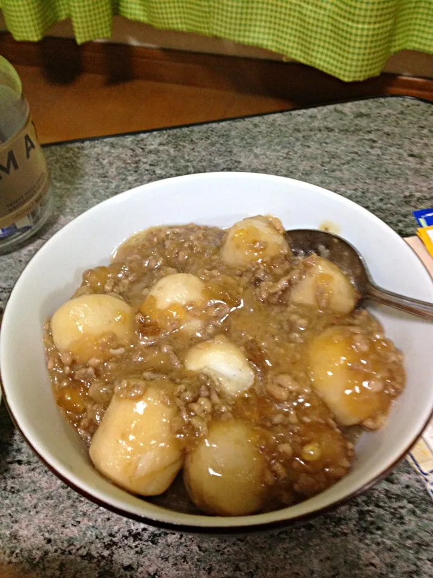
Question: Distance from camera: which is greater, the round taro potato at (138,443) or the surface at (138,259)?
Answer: the surface at (138,259)

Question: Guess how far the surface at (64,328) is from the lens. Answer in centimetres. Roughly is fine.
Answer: 29 cm

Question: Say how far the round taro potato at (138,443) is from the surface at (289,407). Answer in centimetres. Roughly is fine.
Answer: 6 cm

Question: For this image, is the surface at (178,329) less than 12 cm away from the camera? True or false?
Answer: false

